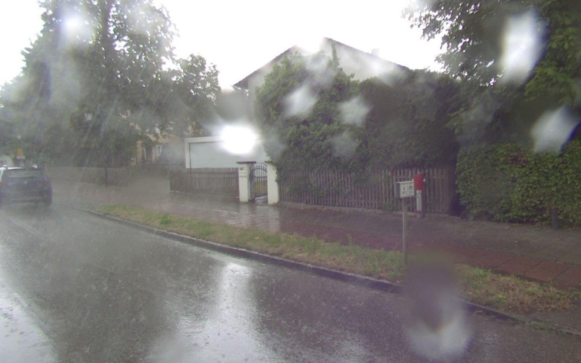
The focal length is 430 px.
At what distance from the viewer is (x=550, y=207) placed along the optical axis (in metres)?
7.79

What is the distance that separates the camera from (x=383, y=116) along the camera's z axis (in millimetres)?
10066

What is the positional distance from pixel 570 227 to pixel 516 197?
105 cm

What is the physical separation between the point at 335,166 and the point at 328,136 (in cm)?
88

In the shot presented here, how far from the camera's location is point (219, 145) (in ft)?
88.4

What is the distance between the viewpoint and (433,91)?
9483mm

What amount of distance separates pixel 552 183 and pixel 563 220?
72cm

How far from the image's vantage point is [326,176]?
470 inches

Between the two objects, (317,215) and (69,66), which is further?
(69,66)

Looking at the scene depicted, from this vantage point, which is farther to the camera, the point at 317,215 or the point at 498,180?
the point at 317,215

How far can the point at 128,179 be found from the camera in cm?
2593

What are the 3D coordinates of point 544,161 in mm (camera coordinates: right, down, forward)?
(4742, -360, 7687)

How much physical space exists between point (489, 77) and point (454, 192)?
2.56 m

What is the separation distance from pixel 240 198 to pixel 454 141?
742 centimetres

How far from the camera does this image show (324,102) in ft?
41.1

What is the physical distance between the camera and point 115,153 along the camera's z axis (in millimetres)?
30476

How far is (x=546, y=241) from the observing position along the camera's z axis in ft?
22.5

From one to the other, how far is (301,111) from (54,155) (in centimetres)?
3130

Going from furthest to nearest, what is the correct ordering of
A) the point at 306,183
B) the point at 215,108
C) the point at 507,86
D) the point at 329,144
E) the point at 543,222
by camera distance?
the point at 215,108 > the point at 306,183 > the point at 329,144 > the point at 507,86 > the point at 543,222

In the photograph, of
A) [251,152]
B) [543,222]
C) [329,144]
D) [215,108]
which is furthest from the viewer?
[215,108]

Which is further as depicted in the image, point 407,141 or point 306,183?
point 306,183

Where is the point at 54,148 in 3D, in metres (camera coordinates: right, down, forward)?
(-16.85, -2.35, 32.52)

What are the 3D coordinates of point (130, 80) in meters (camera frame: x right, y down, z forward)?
(-10.59, -6.55, 29.50)
